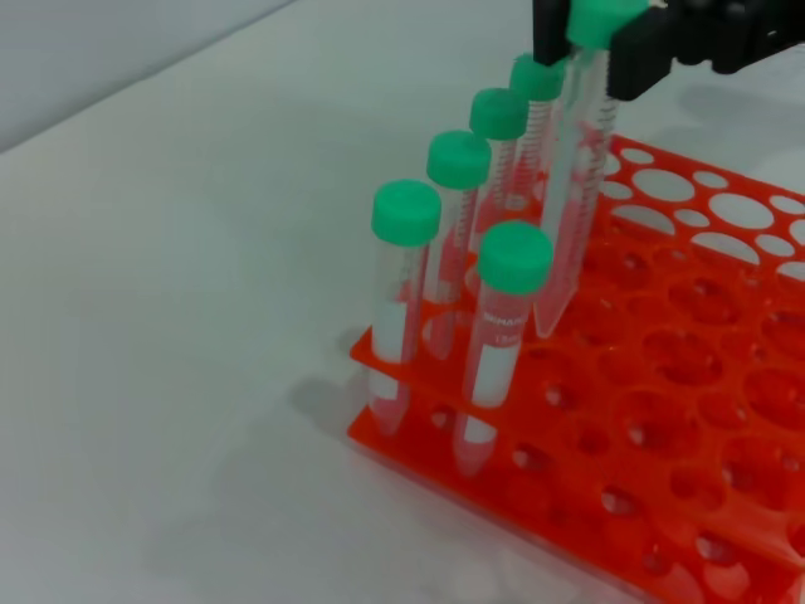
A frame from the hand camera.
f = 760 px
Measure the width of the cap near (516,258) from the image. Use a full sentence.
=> Edge to edge, the cap near (516,258) spans 1.9cm.
